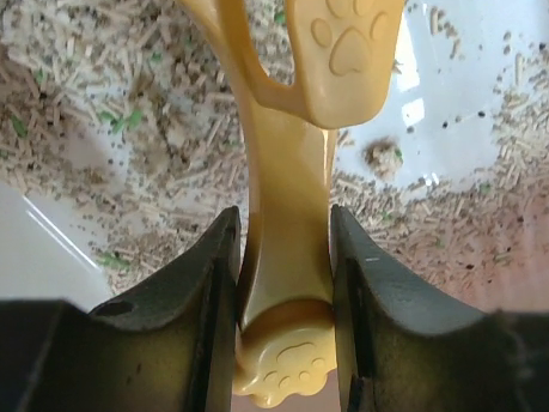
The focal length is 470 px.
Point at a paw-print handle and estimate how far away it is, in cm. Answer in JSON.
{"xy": [343, 2], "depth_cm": 8.3}
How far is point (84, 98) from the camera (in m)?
0.157
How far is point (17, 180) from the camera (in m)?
0.168
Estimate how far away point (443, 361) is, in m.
0.048
